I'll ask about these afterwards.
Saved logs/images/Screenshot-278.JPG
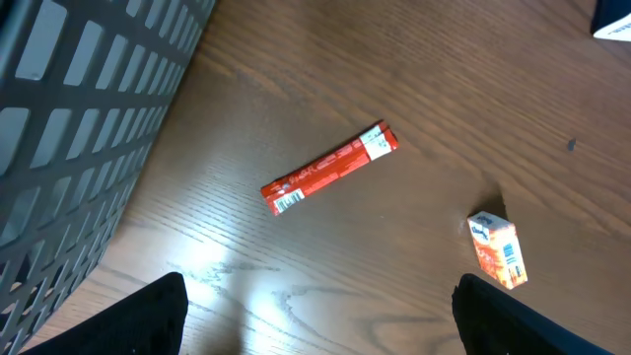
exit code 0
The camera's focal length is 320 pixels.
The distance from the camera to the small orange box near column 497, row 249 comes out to 0.34 meters.
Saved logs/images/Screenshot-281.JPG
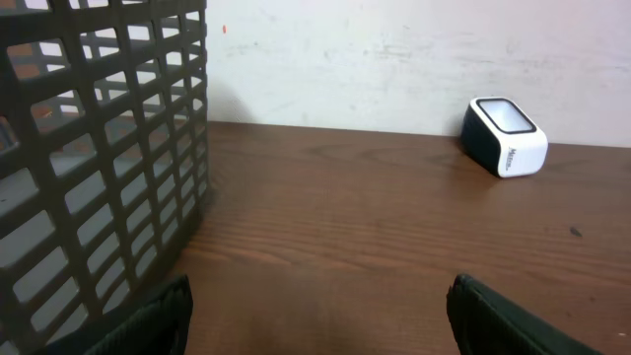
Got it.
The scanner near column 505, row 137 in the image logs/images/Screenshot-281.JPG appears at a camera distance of 0.46 meters.
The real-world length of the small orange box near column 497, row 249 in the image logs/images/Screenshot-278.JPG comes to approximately 0.09 meters.
